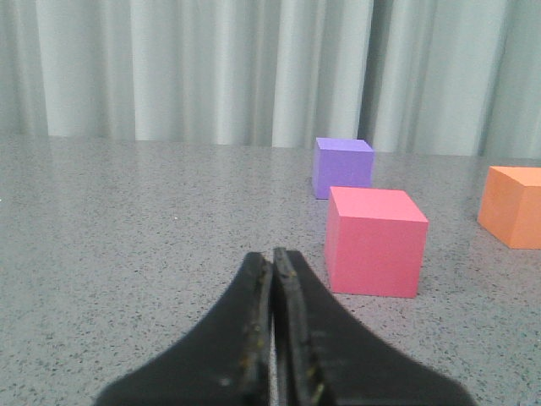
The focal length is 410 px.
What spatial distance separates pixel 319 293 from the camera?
9.2cm

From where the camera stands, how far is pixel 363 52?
0.671 meters

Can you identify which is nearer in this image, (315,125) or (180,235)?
(180,235)

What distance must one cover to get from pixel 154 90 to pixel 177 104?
4.5 centimetres

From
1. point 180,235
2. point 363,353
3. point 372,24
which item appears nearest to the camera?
point 363,353

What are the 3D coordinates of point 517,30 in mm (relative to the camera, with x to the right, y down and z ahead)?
(410, -257, 695)

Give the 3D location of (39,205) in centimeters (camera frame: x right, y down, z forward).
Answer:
(-23.4, 2.1, 42.1)

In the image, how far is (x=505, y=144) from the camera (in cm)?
75.8

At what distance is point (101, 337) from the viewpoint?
24.2 centimetres

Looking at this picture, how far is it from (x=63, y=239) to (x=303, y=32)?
480mm

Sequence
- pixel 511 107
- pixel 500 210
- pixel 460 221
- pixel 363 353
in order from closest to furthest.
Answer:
pixel 363 353
pixel 500 210
pixel 460 221
pixel 511 107

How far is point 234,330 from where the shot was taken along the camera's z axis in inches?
3.00

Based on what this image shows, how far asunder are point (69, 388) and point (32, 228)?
20.6 centimetres

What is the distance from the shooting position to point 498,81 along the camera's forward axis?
2.368 ft

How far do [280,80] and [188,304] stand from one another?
0.479 meters

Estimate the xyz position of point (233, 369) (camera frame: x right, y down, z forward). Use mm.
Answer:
(-6, 28, 63)

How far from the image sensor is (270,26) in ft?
2.201

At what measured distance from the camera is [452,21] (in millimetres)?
679

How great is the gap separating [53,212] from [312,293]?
1.257 ft

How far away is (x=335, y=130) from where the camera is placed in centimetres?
72.0

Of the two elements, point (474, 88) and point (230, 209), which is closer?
point (230, 209)

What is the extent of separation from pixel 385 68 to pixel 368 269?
486 mm

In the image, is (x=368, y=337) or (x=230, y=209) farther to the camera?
(x=230, y=209)
